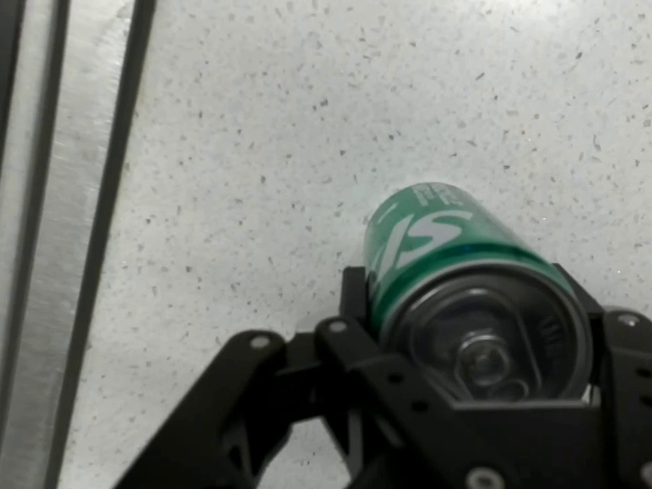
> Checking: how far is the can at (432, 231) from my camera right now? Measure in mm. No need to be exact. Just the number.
148
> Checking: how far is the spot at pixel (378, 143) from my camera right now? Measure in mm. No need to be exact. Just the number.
208
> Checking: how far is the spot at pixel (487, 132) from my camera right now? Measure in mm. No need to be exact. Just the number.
204
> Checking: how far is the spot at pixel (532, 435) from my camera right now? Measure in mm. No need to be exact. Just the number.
85
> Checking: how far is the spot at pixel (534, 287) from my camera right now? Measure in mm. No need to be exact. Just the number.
125
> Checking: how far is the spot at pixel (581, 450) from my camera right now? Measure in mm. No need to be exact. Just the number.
80
